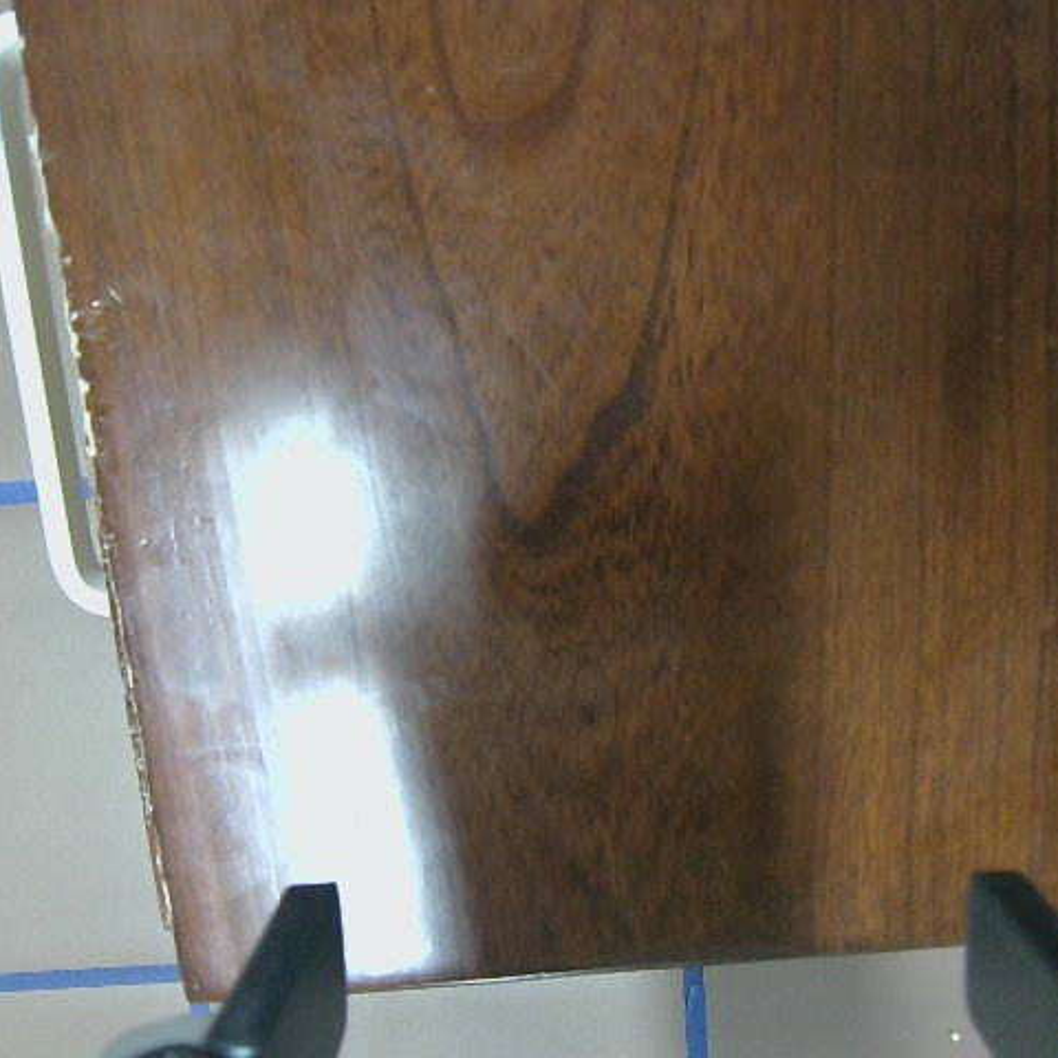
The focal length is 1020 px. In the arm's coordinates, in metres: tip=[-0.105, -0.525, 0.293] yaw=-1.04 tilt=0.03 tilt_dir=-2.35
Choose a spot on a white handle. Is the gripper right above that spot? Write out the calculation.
White handle: pixel (29, 285)
Going straight down, the gripper lands at: (617, 708)
Offset right in the image ≈ -0.160 m
Offset up in the image ≈ 0.111 m
Image right, in the arm's axes = (cos(yaw), sin(yaw)) = (cos(-1.04), sin(-1.04)) = (0.506, -0.862)
Image up, in the arm's axes = (-sin(yaw), cos(yaw)) = (0.862, 0.506)
Move = offset right × image right + offset up × image up = -0.160 × (0.506, -0.862) + 0.111 × (0.862, 0.506) = (0.015, 0.194) m
Target = tip + move = (-0.105, -0.525) + (0.015, 0.194) = (-0.090, -0.331) m
Distance to move = √(0.015² + 0.194²) = 0.195 m
Lined up (within 0.02 m)? 0.195 ≥ 0.02, so no
